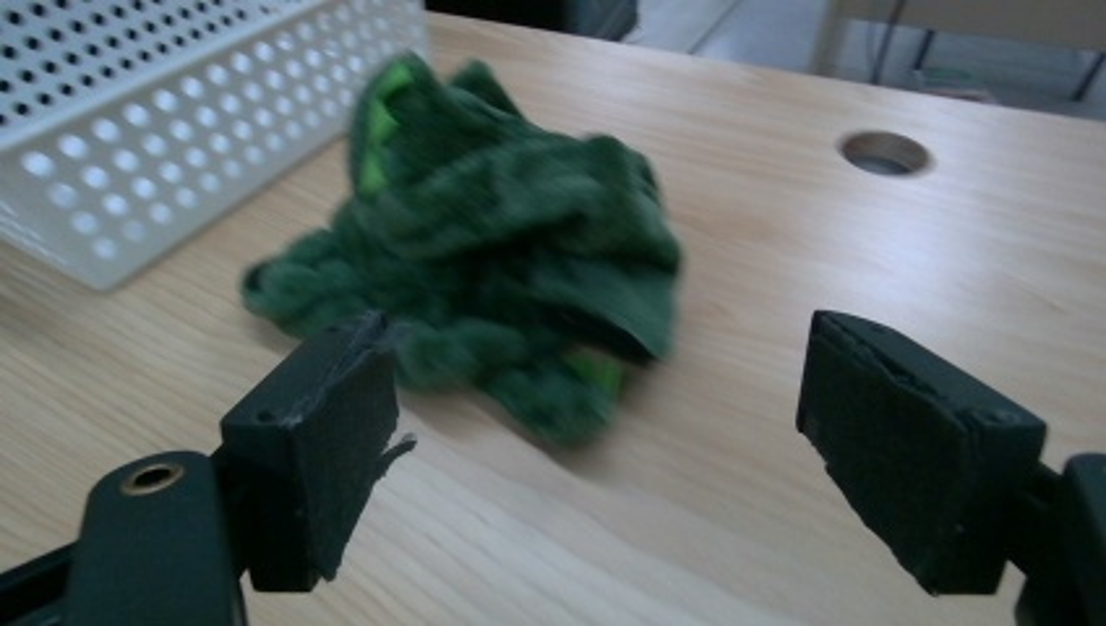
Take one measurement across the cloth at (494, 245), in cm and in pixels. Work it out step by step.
Real size ~ 11.1 cm
Endpoints: (415, 384), (559, 133)
Size in the image = sqrt((559 - 415)**2 + (384 - 133)**2) = 289 px
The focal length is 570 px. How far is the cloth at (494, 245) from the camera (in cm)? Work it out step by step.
Distance = focal length * real size / size in the image = 570 * 11.1 / 289 = 21.9 cm
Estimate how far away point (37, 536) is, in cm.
20.0
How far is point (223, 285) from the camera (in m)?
0.285
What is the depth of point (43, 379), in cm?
24.9
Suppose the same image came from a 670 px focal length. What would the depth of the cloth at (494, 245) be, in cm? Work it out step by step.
Distance = focal length * real size / size in the image = 670 * 11.1 / 289 = 25.7 cm
